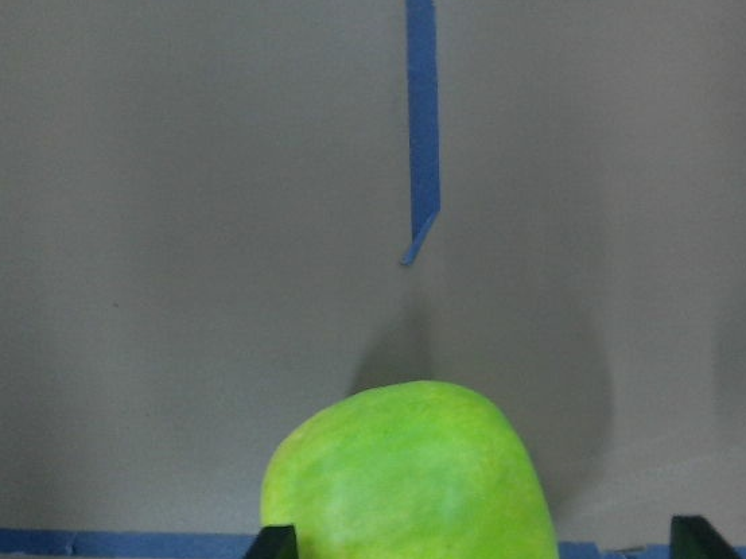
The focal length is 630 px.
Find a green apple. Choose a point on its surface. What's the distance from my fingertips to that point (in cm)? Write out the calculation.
Where the fingertips would meet: at (479, 534), depth ≈ 16.0 cm
Green apple: at (408, 489), depth ≈ 15.6 cm
Forward = object depth − fingertip depth = 15.6 − 16.0 = -0.4 cm
Right of the fingertips ≈ -1.8 cm
Down from the fingertips ≈ -1.2 cm
Total distance = √(forward² + right² + down²) = √((-0.4)² + (-1.8)² + (-1.2)²) = 2.2 cm
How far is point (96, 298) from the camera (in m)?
0.228
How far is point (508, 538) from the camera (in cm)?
15.8
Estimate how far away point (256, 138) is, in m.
0.217
